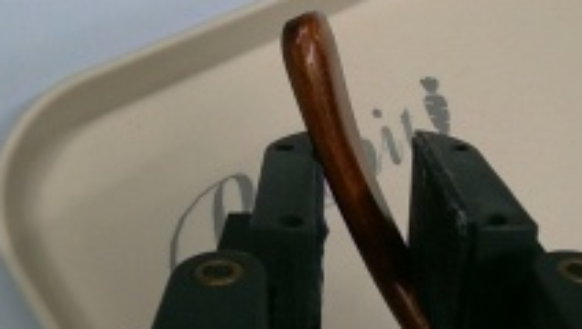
Query: Measure how much further back the spot at pixel (x=457, y=94) is relative to the spot at pixel (x=144, y=316).
A: 0.022 m B: 0.049 m
Result: B
Query: Measure how much further back the spot at pixel (x=539, y=31) is relative to the spot at pixel (x=86, y=294).
A: 0.033 m B: 0.071 m
Result: B
Query: Measure how much further back the spot at pixel (x=490, y=50) is relative to the spot at pixel (x=144, y=289).
A: 0.039 m B: 0.057 m
Result: B
Query: Where along the depth axis is the spot at pixel (x=113, y=9), counting from the camera?
A: 0.341 m B: 0.165 m C: 0.080 m D: 0.706 m
Result: B
